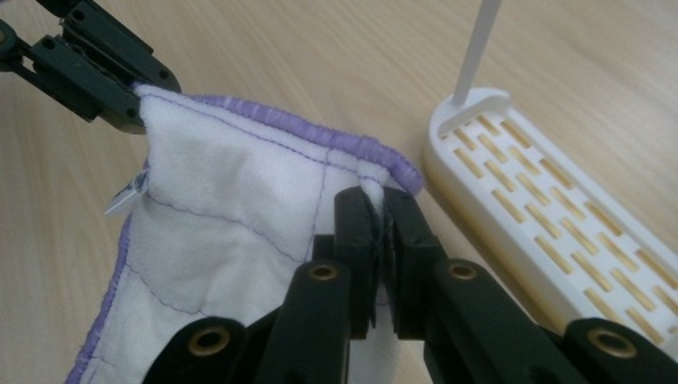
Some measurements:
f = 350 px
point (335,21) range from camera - 10.5 inches.
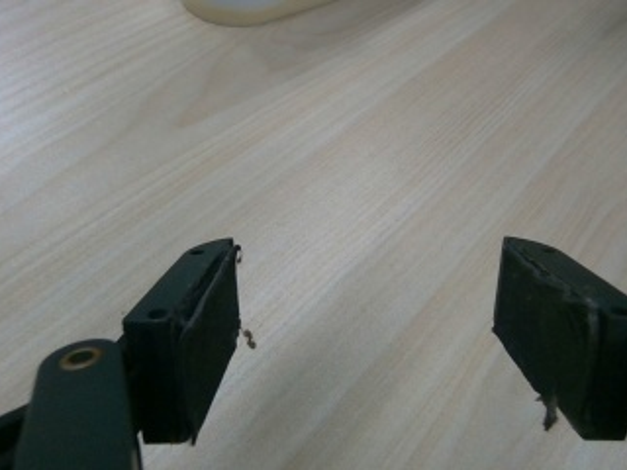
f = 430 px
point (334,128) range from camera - 7.9 inches.
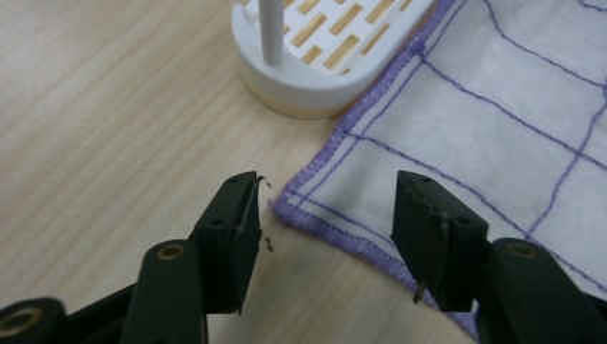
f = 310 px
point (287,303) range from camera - 4.6 inches.
